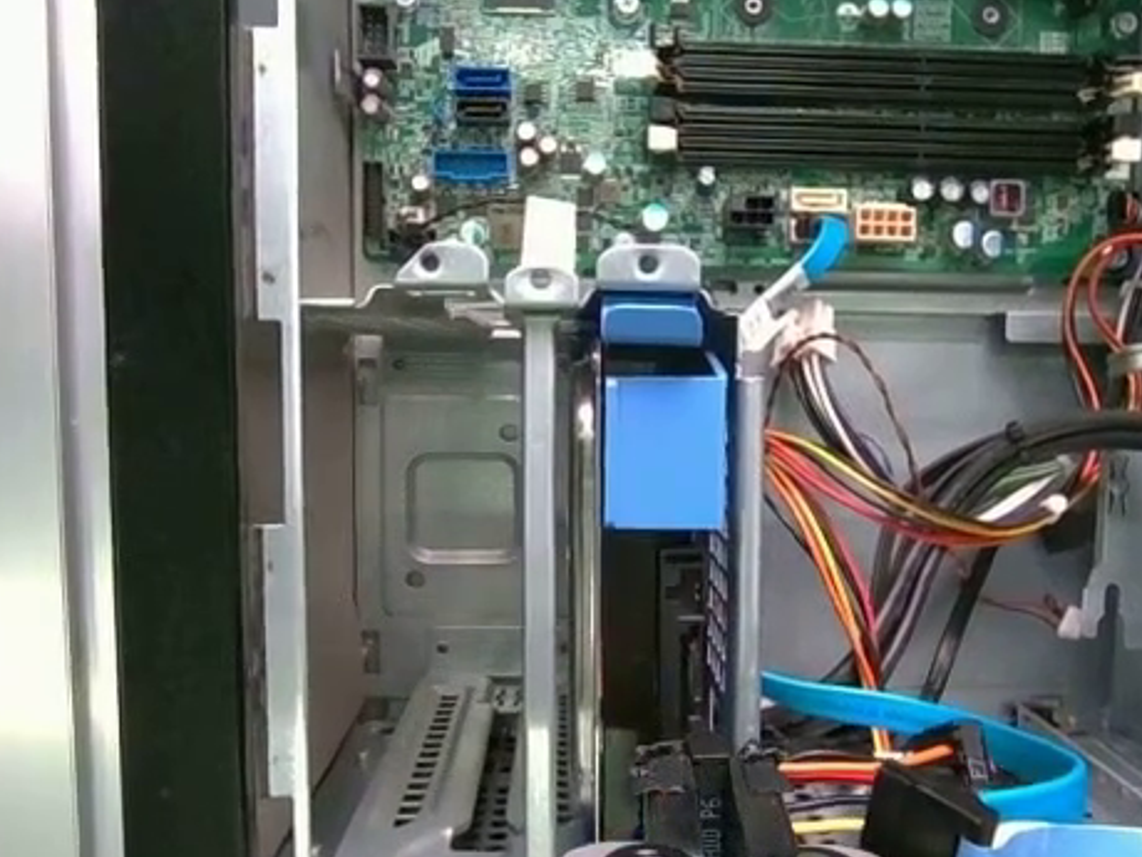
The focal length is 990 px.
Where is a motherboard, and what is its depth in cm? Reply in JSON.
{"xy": [721, 40], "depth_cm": 30.1}
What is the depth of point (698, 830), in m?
0.14
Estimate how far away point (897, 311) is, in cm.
31.9
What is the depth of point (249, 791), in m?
0.15
